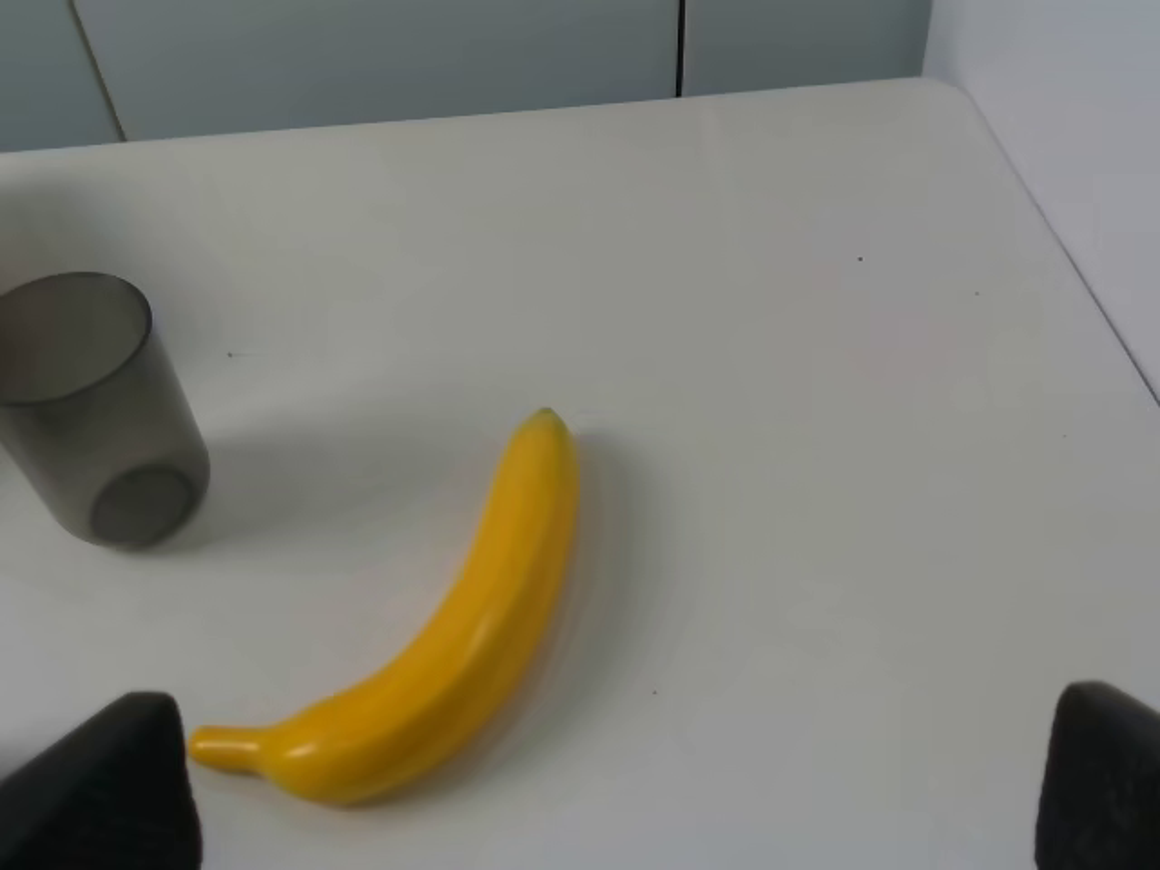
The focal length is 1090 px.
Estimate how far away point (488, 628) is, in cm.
38.7
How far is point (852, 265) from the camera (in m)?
0.563
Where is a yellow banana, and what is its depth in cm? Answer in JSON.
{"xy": [452, 628], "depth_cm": 38.8}
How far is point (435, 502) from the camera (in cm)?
46.8
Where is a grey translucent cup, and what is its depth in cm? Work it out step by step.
Position in the image: (93, 408)
Endpoints: (37, 280), (144, 548)
Size in pixels = √((144 − 37)² + (548 − 280)²) = 289 px
Real size ≈ 11.4 cm
Depth = focal length × real size / size in pixels = 1090 × 11.4 / 289 = 43.0 cm
